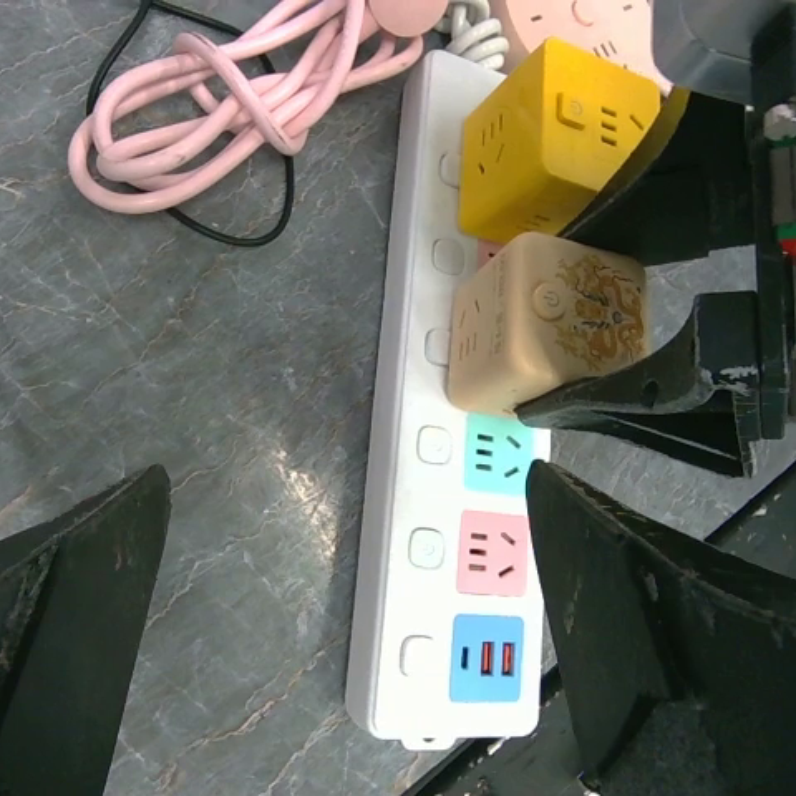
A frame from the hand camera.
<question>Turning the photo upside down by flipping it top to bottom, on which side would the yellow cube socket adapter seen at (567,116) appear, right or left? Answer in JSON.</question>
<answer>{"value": "right"}</answer>
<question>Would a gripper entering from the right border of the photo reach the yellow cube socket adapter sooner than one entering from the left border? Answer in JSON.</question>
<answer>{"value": "yes"}</answer>
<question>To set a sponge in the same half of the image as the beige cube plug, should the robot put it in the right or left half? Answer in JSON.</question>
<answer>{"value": "right"}</answer>
